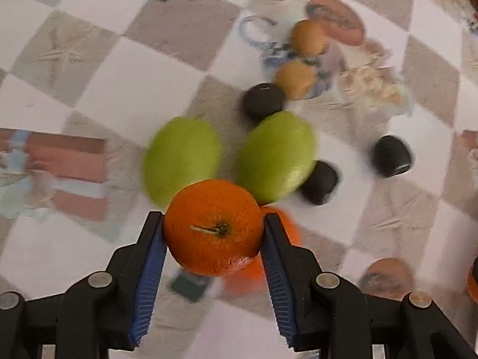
1. the orange at (214,221) how wide
I need it in cm. Roughly is fine. Leave out the unit.
3
2. Need the farther of the green fruit at (276,159) and the orange at (214,221) from the camera.
green fruit
3. If you measured straight from the green fruit at (276,159) to the orange at (214,221) with a ruler, what would you get, in cm? Roughly is fine. Leave out the unit.
7
